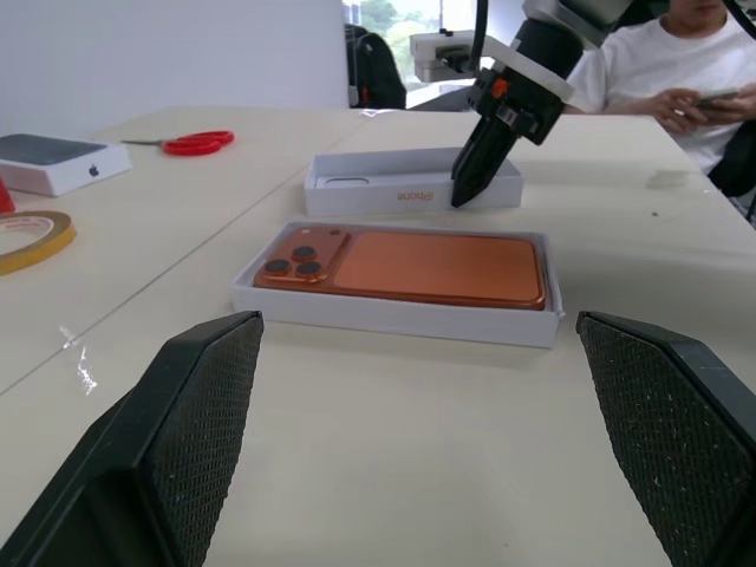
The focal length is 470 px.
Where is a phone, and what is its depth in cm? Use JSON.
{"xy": [345, 268], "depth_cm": 26.5}
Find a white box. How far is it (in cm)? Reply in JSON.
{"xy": [521, 327], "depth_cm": 22.8}
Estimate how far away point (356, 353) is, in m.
0.233
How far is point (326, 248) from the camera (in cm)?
28.4
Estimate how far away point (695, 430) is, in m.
0.066
